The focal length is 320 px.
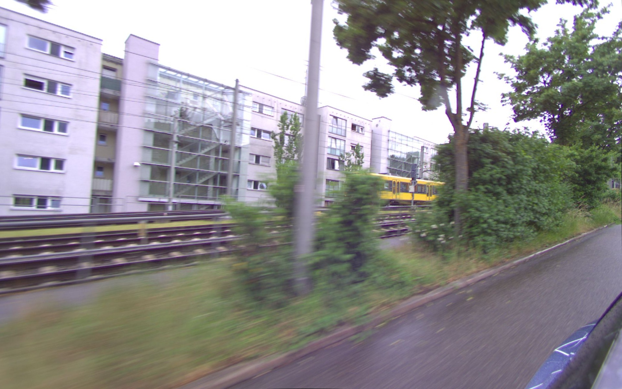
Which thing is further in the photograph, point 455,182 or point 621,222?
point 621,222

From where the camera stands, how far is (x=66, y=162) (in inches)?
941

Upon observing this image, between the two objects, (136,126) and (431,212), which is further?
(136,126)

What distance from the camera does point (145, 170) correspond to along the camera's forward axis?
26797 millimetres

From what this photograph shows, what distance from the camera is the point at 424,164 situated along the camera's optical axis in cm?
891

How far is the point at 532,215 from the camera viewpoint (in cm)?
914

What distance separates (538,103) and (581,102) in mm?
2638

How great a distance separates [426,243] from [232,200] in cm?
446

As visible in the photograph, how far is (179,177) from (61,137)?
10220 mm

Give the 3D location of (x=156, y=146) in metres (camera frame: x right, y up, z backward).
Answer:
(-14.24, 4.08, -30.53)

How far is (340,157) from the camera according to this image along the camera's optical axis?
4138 cm

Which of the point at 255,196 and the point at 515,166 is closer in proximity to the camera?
the point at 255,196

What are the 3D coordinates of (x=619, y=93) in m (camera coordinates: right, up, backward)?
(13.01, 3.90, -13.36)

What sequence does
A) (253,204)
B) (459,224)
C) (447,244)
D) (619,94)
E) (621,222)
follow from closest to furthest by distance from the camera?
1. (253,204)
2. (447,244)
3. (459,224)
4. (619,94)
5. (621,222)

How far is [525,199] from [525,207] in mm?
302

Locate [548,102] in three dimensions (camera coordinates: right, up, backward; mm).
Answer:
(9806, 3444, -13045)

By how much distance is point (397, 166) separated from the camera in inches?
1978

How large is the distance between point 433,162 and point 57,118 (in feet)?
86.9

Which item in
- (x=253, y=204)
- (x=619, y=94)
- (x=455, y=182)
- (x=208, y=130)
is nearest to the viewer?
(x=253, y=204)

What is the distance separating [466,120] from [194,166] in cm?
2927

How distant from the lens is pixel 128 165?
25948mm

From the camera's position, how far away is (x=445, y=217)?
7.28m

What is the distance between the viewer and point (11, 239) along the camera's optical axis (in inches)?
383
